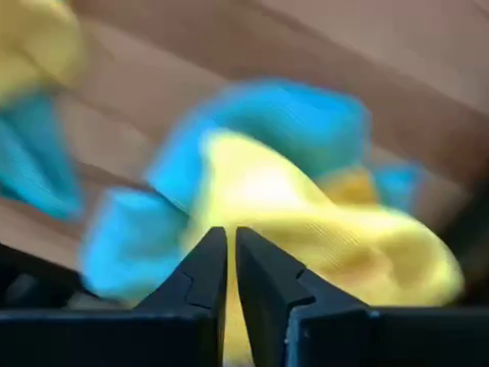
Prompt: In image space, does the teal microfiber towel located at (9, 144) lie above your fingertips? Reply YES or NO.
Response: YES.

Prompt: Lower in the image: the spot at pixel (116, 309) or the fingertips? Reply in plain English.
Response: The spot at pixel (116, 309) is lower in the image.

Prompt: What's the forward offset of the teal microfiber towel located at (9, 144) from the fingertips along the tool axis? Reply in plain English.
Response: In the gripper's forward direction, the gap from the tips to the teal microfiber towel located at (9, 144) measures 10.4 cm.

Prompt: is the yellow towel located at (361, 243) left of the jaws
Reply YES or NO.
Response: NO

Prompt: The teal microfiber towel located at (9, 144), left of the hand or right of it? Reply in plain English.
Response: From the hand's current position, the teal microfiber towel located at (9, 144) is to the left.

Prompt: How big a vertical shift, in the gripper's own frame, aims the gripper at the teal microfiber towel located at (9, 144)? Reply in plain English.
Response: The TCP, moving up or down in the tool frame to center on the teal microfiber towel located at (9, 144), needs to go 0.7 cm up.

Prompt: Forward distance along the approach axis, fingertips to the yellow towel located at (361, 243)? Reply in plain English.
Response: The along-axis distance from the fingertips to the yellow towel located at (361, 243) works out to 3.8 cm.

